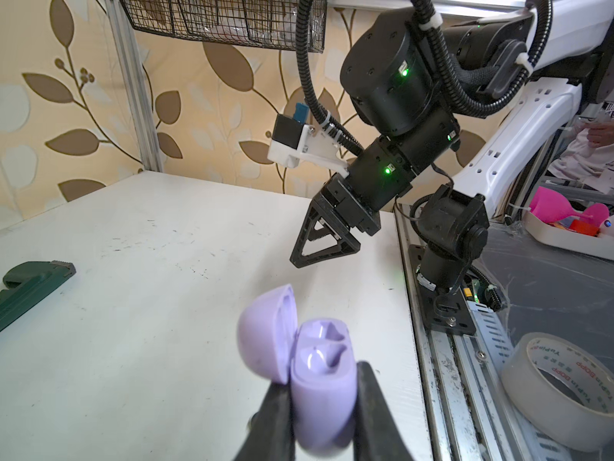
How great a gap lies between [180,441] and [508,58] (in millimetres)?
417

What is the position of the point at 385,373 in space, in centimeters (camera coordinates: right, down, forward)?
(9.3, 15.6, 29.4)

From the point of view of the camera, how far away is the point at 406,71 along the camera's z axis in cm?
17.6

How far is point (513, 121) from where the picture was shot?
0.323 metres

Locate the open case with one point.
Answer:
(318, 355)

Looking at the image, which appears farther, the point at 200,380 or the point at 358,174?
the point at 200,380

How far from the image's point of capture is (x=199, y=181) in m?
0.723

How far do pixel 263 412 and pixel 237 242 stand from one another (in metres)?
0.443

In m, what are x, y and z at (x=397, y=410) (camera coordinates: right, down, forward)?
(0.095, 0.175, 0.262)

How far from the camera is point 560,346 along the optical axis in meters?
0.279

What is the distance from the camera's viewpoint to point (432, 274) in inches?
14.98

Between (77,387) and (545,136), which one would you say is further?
(545,136)

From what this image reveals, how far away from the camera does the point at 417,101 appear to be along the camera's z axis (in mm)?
192

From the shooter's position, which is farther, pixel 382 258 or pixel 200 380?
pixel 382 258

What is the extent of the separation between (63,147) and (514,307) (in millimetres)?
914

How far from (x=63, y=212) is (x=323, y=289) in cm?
54.4

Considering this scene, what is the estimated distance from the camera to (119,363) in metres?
0.293

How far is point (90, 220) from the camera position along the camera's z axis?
20.79 inches
